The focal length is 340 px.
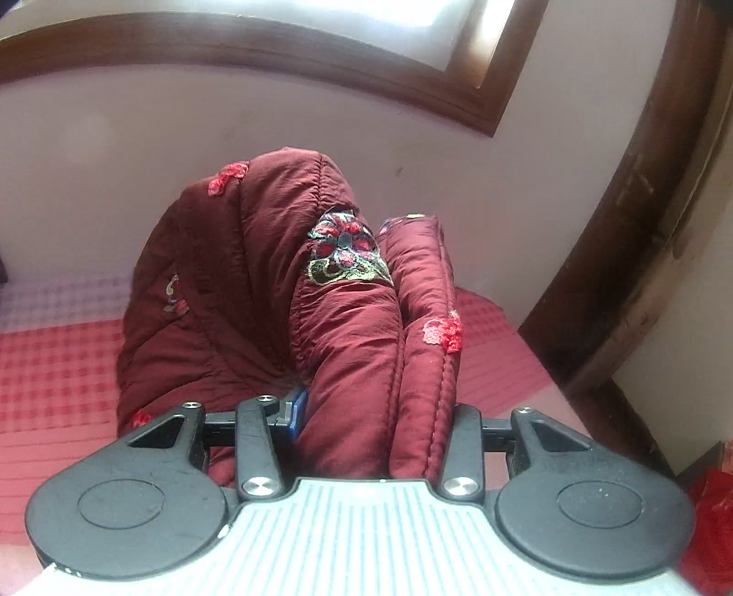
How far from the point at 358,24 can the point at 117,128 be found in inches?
12.58

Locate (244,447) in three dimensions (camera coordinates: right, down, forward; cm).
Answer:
(-2.9, 3.4, 7.6)

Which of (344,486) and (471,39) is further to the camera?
(471,39)

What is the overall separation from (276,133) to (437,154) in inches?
9.25

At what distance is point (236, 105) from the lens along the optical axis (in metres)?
0.312

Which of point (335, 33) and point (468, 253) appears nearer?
point (335, 33)

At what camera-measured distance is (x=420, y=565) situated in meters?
0.041

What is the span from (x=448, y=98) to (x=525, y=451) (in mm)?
470

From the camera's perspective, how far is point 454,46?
375mm

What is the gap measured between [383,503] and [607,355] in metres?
1.768

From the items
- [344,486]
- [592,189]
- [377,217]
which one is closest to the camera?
[344,486]

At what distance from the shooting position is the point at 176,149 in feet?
1.030

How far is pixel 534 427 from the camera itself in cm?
8.4

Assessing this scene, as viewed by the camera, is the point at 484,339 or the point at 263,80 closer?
the point at 263,80

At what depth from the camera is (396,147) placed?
42.7 cm

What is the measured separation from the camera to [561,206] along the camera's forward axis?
65.5 cm

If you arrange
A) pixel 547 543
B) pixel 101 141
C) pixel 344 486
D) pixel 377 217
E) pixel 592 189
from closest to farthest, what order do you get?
pixel 547 543, pixel 344 486, pixel 101 141, pixel 377 217, pixel 592 189

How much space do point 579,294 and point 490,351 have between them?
0.548 metres

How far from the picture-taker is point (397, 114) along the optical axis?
39.5 cm

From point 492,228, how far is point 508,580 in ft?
2.116

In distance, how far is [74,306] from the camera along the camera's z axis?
36.2 cm

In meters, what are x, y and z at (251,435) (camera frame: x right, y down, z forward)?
(-0.029, 0.033, 0.081)

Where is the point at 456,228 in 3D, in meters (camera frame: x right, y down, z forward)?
(0.162, -0.139, 0.575)
